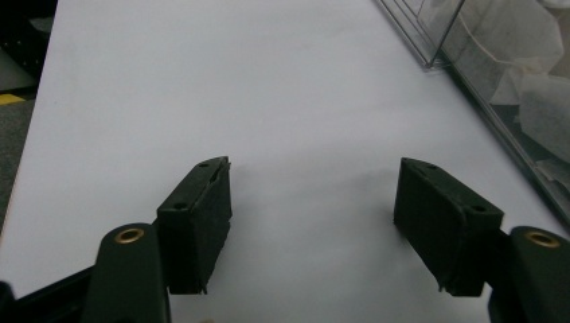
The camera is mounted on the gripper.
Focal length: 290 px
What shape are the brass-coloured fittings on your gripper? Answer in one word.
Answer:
Round
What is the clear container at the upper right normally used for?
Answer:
It is normally used for holding or storing things.
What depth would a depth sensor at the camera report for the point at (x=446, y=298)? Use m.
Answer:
0.094 metres
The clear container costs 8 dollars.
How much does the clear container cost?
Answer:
The clear container costs 8 dollars.
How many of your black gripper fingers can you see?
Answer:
Two gripper fingers
